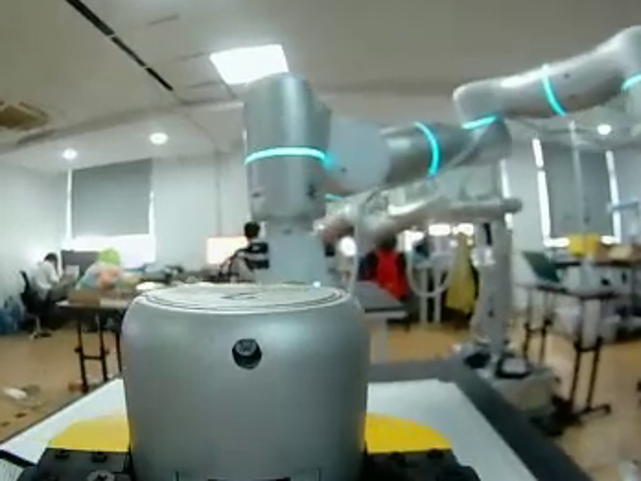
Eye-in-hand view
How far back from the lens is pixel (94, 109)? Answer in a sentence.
Along the camera's viewing axis, pixel (94, 109) is 3.55 m out.

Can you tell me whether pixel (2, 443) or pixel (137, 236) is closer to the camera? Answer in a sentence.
Of pixel (2, 443) and pixel (137, 236), the camera is closer to pixel (2, 443).

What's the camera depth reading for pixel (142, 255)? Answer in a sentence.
Relative to the camera, pixel (142, 255) sits at a depth of 4.93 m.

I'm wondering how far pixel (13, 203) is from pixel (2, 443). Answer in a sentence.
The distance separating pixel (2, 443) and pixel (13, 203) is roughly 5.62 m.

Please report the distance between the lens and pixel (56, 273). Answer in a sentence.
Pixel (56, 273) is at a depth of 4.50 m.

